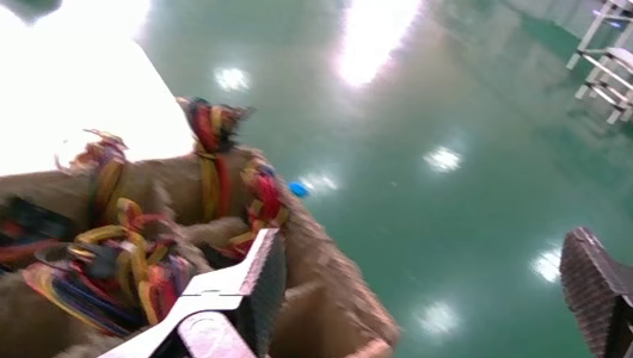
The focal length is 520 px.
> Please compute the straight-line distance between the surface at <587, 174> and the surface at <395, 1>.
(a) 7.34 m (b) 1.01 m (c) 3.79 m (d) 1.96 m
d
> Is the camera closer to the surface at <116, 246> than to the surface at <441, 257>?
(a) Yes (b) No
a
> What is the distance between the camera and the surface at <17, 234>?
(a) 0.80 m (b) 0.42 m
b
> Estimate the true distance between the surface at <116, 246> and the surface at <287, 113>.
(a) 2.05 m (b) 3.76 m
a
> At what distance from the camera does the surface at <395, 1> appear?
(a) 3.98 m (b) 6.49 m (c) 17.22 m (d) 10.57 m
a
